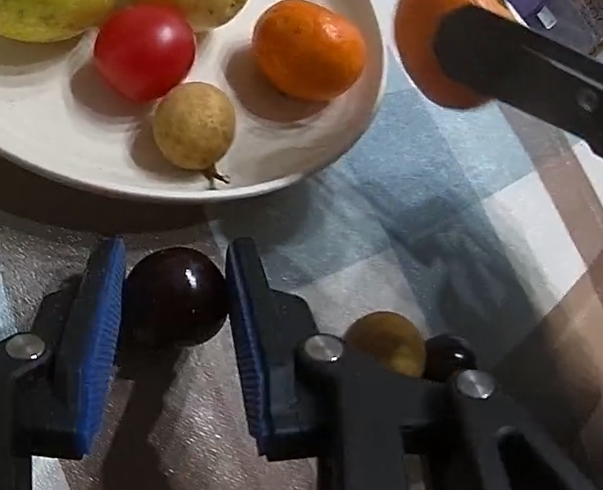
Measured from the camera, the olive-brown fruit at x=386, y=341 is 14.2cm away.
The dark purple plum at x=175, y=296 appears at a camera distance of 11.5cm.
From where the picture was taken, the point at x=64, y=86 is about 14.2cm away.
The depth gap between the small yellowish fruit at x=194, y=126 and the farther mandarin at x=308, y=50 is 2.5cm.
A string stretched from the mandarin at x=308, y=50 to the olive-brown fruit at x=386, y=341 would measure 9.6cm.
